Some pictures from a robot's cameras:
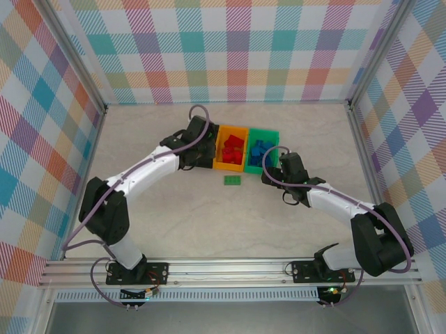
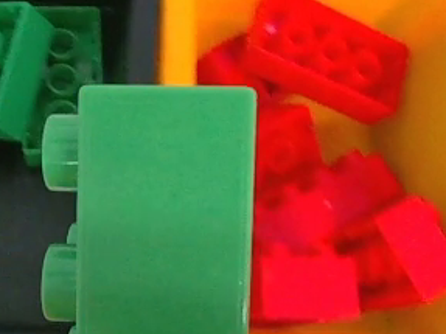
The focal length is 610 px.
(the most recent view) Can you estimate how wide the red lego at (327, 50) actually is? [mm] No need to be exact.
about 36 millimetres
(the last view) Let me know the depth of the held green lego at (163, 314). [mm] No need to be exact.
about 62 millimetres
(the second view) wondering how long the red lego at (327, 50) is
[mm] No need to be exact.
about 68 millimetres
